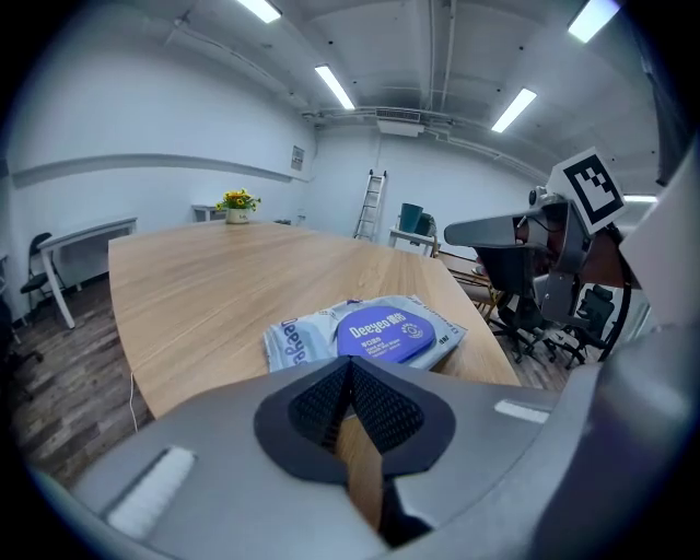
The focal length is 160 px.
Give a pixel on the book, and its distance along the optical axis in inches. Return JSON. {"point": null, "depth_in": null}
Next, the distance between the spot at (x=491, y=366) and the pack seen at (x=371, y=331). (Unit: inches) No need to be exact. Return JSON. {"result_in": 6}
Estimate the true distance between the spot at (x=467, y=218) and the spot at (x=395, y=275). (Unit: inches) No need to be exact. Return JSON. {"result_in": 157}
Locate a ladder and estimate the distance from the camera (inches). Return JSON. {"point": [371, 203], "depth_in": 148}
camera to the spot at (x=225, y=350) distance pls
(Unit: inches) No need to be exact. Return JSON. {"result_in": 5}
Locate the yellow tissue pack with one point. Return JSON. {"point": null}
